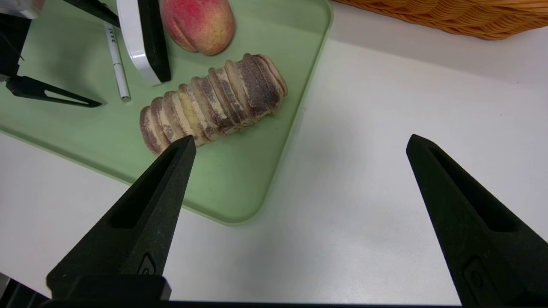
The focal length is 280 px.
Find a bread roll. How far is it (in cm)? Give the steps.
Position in the image: (214, 100)
Edge pixels: (140, 136), (281, 75)
Apparent span = √((281 - 140)² + (136 - 75)²) = 154 px
Real span ≈ 15.1 cm
Depth = focal length × real span / apparent span = 280 × 15.1 / 154 = 27.5 cm
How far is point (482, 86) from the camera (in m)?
0.275
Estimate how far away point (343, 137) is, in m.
0.283
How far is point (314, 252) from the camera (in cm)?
26.6
